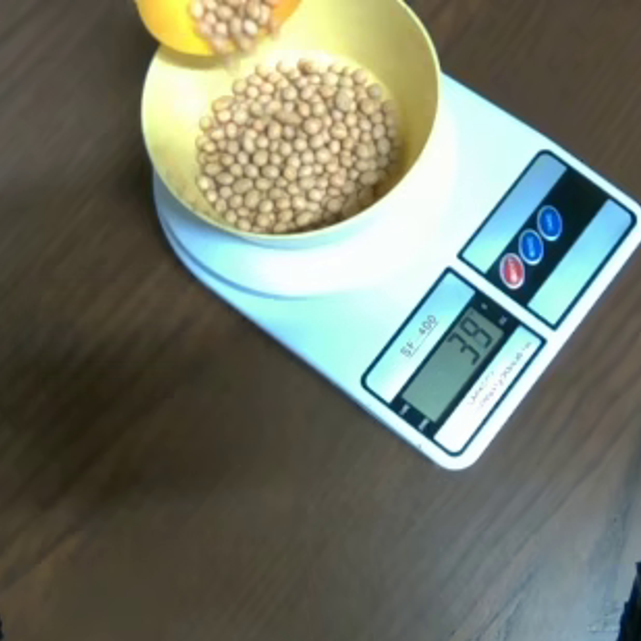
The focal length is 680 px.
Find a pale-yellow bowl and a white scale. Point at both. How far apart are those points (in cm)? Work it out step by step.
Pale-yellow bowl: pixel (364, 32), depth ≈ 28.7 cm
White scale: pixel (434, 308), depth ≈ 30.3 cm
Difference in the image plane ≈ 12.1 cm
Depth difference = 30.3 - 28.7 = 1.6 cm
Straight-line distance = √(difference in the image plane² + depth difference²) = √(12.1² + 1.6²) = 12.2 cm
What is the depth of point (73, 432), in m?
0.331
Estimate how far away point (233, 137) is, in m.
0.299
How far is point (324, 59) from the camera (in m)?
0.305
